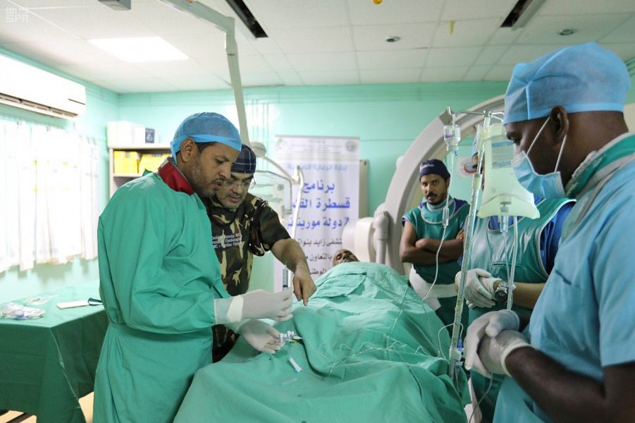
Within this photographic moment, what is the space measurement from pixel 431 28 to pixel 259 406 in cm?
310

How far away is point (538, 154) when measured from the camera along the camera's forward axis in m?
0.81

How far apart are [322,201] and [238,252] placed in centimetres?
287

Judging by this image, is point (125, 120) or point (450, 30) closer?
point (450, 30)

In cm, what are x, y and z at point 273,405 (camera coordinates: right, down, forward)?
(-11, 46, 101)

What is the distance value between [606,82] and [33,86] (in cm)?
422

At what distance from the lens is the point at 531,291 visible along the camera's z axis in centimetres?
128

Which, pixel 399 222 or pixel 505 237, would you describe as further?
pixel 399 222

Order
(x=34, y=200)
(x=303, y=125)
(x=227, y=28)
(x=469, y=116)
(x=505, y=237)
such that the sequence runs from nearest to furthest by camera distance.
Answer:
(x=505, y=237), (x=227, y=28), (x=469, y=116), (x=34, y=200), (x=303, y=125)

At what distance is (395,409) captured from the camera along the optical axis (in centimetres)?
102

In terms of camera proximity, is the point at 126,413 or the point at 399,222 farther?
the point at 399,222

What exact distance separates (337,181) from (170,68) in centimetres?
202

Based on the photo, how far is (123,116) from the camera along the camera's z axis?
522 cm

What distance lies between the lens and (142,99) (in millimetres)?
5176

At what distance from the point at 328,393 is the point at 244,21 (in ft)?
9.24

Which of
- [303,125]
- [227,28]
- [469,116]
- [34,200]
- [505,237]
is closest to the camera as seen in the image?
[505,237]

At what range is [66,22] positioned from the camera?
3102 mm

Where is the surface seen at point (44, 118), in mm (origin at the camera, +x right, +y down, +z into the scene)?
(-2635, -895, 4047)

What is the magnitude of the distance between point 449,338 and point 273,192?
1433mm

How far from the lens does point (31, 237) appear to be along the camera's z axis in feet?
12.6

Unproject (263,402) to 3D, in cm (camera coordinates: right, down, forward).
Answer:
(-13, 46, 102)

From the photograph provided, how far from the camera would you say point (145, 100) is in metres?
5.17

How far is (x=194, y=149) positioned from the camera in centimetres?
138
